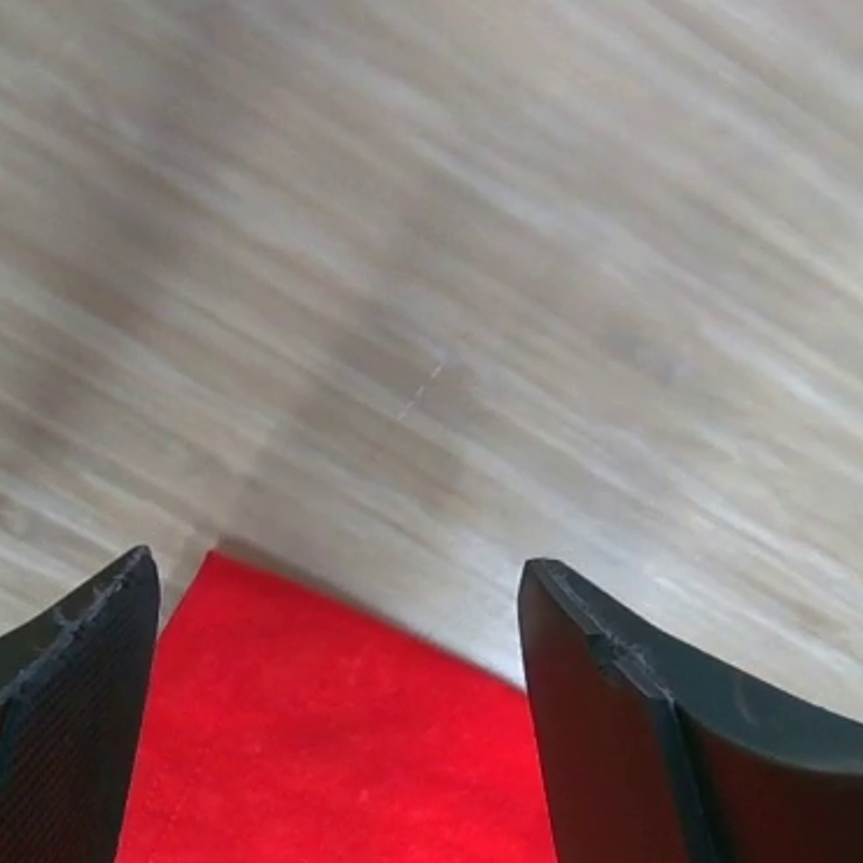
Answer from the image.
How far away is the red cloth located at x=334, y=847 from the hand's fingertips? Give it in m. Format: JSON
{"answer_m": 0.080}
